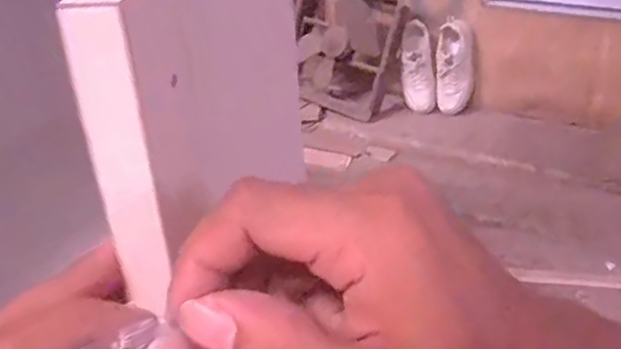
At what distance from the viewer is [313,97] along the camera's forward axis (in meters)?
1.918

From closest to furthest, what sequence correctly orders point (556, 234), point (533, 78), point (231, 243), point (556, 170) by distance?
1. point (231, 243)
2. point (556, 234)
3. point (556, 170)
4. point (533, 78)

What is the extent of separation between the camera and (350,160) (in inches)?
69.53

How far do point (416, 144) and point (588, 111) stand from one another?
49.2 cm

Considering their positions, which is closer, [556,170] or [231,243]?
[231,243]

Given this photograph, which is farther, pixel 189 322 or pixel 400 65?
pixel 400 65

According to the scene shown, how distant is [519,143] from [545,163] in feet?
0.291

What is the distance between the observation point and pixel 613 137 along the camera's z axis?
1.646 m

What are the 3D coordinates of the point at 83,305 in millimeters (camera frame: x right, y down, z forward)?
(-63, 37, 177)

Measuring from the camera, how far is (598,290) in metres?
1.158

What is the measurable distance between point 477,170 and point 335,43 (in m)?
0.736

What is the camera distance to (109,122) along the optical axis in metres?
0.194

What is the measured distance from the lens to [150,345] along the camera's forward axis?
180 millimetres

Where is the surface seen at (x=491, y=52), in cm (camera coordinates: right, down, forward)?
(55.4, -37.3, 183.4)

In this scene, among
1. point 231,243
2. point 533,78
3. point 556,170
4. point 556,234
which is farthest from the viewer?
point 533,78

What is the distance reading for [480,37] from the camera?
184.9cm

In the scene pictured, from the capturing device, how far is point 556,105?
174.2 centimetres

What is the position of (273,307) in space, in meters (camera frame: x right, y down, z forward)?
(-0.011, 0.039, 0.179)

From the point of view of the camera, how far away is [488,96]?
6.303 feet

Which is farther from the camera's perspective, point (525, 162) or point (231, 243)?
point (525, 162)

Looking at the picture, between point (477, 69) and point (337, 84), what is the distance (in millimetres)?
448

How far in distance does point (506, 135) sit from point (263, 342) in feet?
5.098
